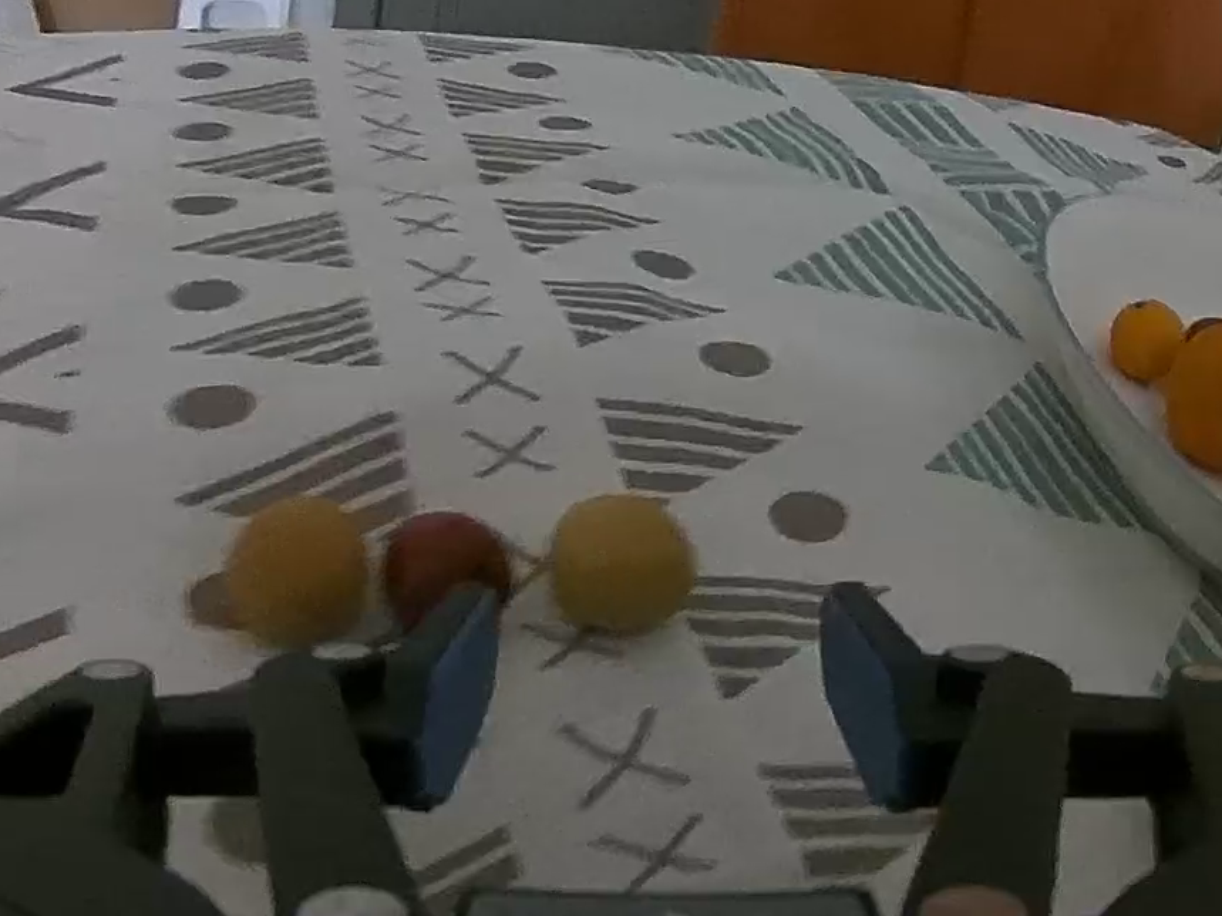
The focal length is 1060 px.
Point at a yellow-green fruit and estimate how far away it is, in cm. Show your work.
Location: (623, 571)
Opposite edges: (549, 563), (694, 563)
Span in pixels = 694 - 549 = 145 px
Real span ≈ 2.8 cm
Distance from the camera = focal length · real span / span in pixels = 1060 · 2.8 / 145 = 20.5 cm
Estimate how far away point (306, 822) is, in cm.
7.0
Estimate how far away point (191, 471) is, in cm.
20.3
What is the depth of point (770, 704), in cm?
19.8
